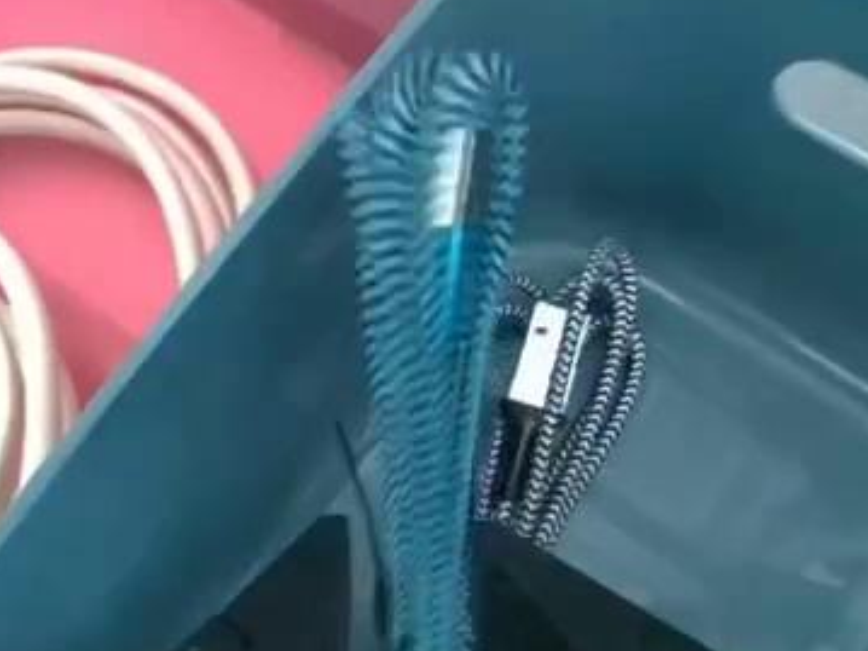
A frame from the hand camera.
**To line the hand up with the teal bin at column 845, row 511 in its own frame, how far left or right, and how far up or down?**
The in-plane displacement from the gripper axis to the teal bin at column 845, row 511 amounts to 9.7 cm to the right and 2.2 cm down.

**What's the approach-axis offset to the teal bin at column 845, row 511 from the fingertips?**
About 5.2 cm along the axis.

